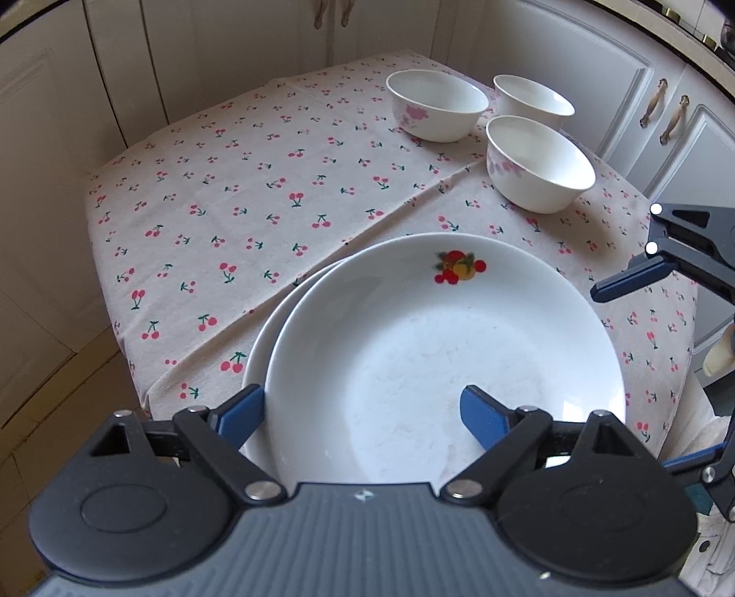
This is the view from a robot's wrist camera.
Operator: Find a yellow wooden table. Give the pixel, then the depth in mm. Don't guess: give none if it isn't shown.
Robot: none
Operator: Does this frame include the worktop? Answer yes or no.
Robot: yes
Operator: How far from the camera would you say the spot at (248, 73) is, in mm?
Robot: Its depth is about 520 millimetres.
Operator: Locate the top plate and estimate the distance from the camera (mm). Don't guess: give none if it isn't shown.
Robot: (440, 353), 185 millimetres
Operator: How far away from the viewer does the spot at (367, 291) sit, in mm?
Robot: Roughly 185 millimetres from the viewpoint.
